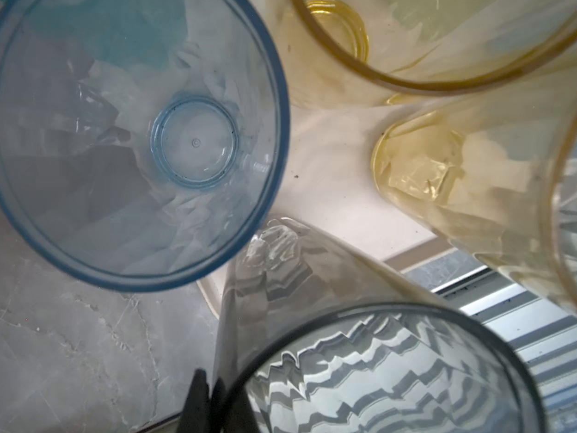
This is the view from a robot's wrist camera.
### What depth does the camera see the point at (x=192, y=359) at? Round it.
24 centimeters.

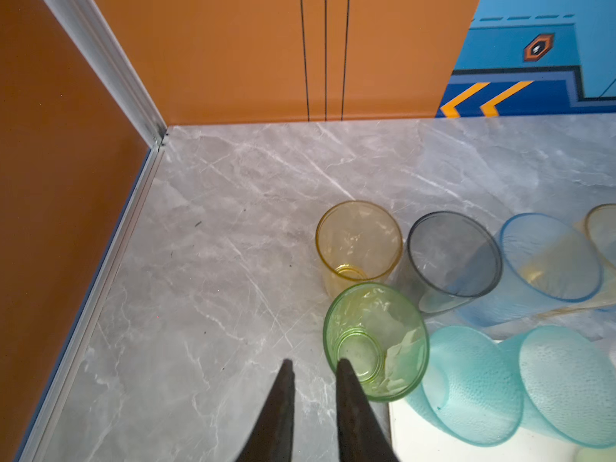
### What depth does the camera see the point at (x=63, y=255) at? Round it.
40 centimeters.

